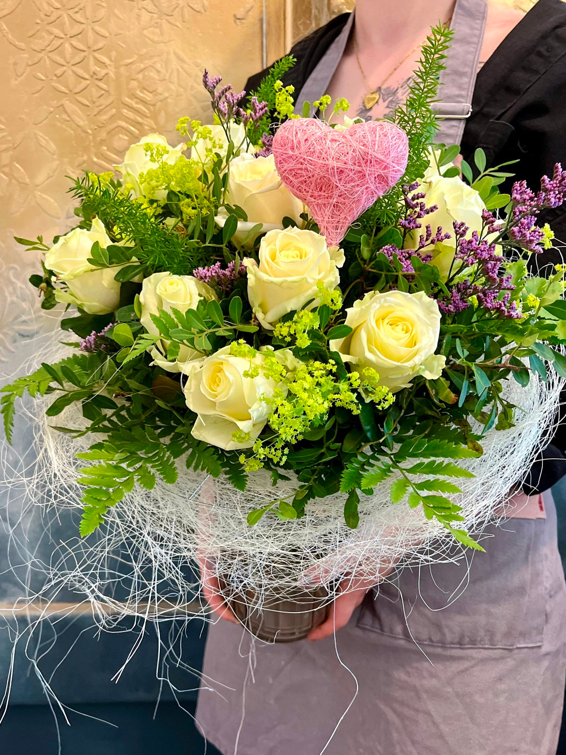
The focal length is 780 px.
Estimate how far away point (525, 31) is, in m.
0.848
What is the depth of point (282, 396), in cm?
57.1
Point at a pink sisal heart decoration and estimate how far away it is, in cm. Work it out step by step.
Position in the image: (339, 168)
Endpoints: (278, 172), (405, 163)
Size in pixels = √((405 − 278)² + (172 − 163)²) = 127 px
Real size ≈ 9.6 cm
Depth = focal length × real size ÷ size in pixels = 780 × 9.6 ÷ 127 = 59.0 cm
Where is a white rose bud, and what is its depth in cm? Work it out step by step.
Position in the image: (447, 214)
Endpoints: (441, 278), (447, 166)
Size in pixels = √((447 − 441)² + (278 − 166)²) = 112 px
Real size ≈ 9.0 cm
Depth = focal length × real size ÷ size in pixels = 780 × 9.0 ÷ 112 = 62.7 cm
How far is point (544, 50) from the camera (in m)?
0.824
